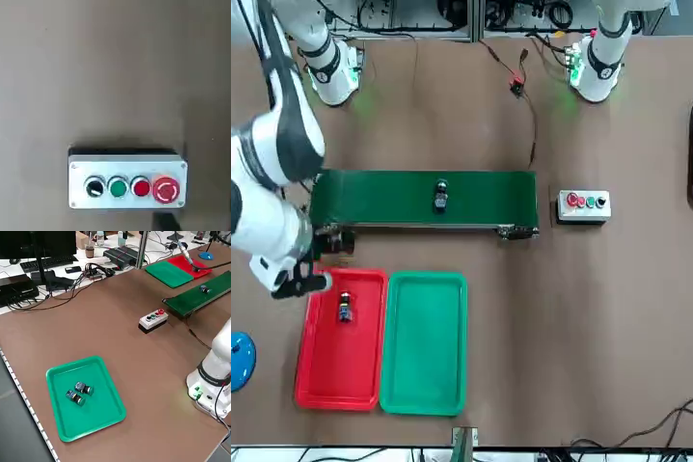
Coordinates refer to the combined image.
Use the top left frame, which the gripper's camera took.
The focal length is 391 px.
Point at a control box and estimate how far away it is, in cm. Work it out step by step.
Location: (126, 178)
Edges: (68, 177), (186, 179)
Span in pixels = √((186 - 68)² + (179 - 177)²) = 118 px
True span ≈ 16.9 cm
Depth = focal length × true span / span in pixels = 391 × 16.9 / 118 = 56.0 cm
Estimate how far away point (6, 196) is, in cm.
63.3
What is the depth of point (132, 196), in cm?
55.6
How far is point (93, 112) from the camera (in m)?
0.614
